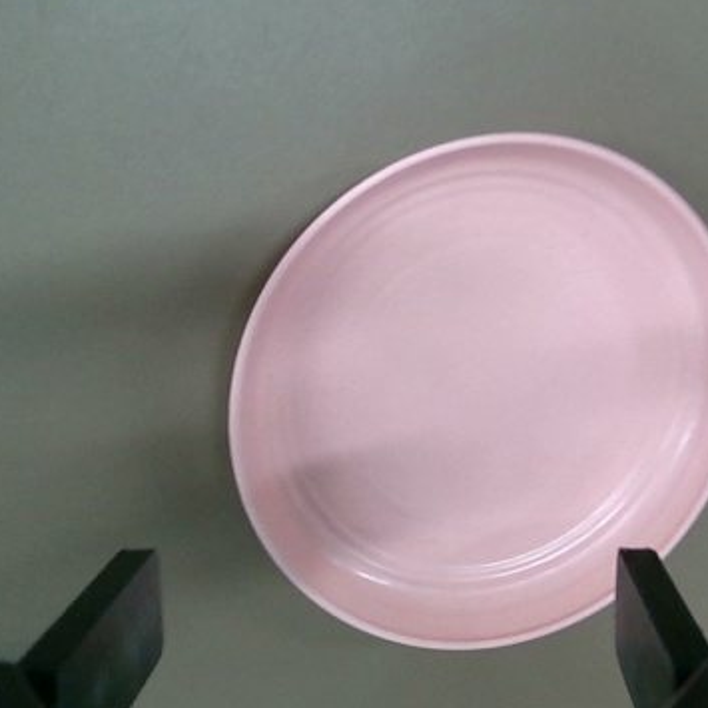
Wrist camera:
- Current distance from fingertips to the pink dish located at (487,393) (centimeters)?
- 14.0 cm
